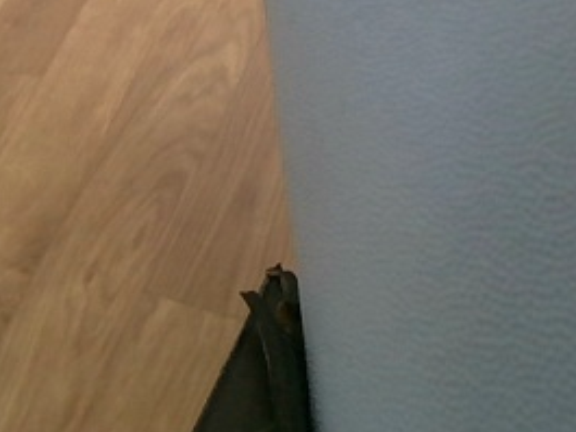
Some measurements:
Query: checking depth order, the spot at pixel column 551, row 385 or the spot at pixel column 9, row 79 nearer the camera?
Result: spot at pixel column 551, row 385
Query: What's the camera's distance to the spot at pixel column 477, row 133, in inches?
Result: 2.5
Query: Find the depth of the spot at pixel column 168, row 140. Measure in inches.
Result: 28.1
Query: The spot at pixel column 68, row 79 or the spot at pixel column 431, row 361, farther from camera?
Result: spot at pixel column 68, row 79
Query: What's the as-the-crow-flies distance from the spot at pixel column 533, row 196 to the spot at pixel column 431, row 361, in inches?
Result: 0.6
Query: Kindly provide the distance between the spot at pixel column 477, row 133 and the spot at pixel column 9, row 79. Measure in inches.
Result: 32.4
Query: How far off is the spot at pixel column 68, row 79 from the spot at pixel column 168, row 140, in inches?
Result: 5.8
